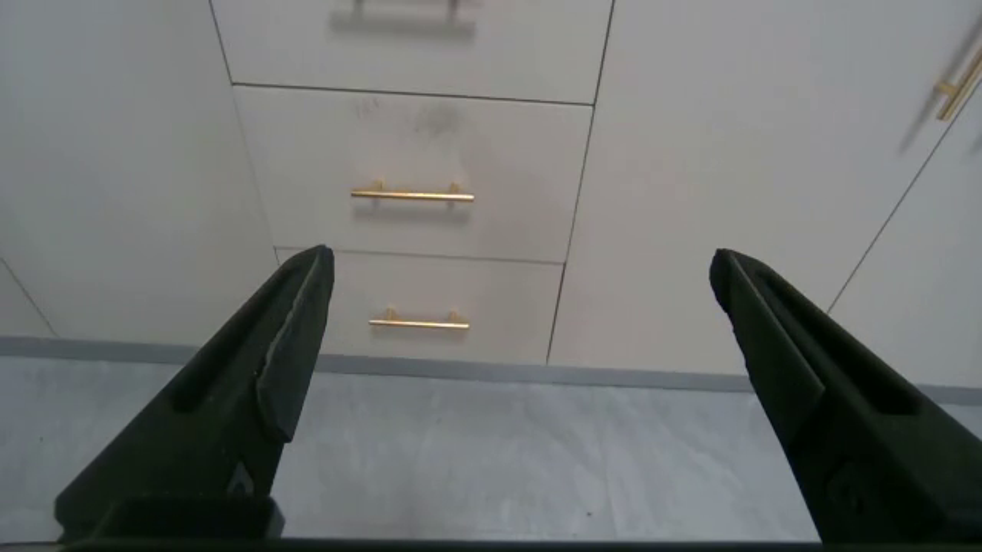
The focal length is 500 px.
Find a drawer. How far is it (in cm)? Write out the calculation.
Position in the image: (335, 140)
Opposite edges: (254, 166), (577, 183)
Apparent size = sqrt((577 - 254)^2 + (183 - 166)^2) = 323 px
Real size: about 41.3 cm
Distance = focal length * real size / apparent size = 500 * 41.3 / 323 = 63.9 cm
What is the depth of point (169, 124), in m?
0.592
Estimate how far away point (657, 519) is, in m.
0.759
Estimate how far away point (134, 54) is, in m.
0.539
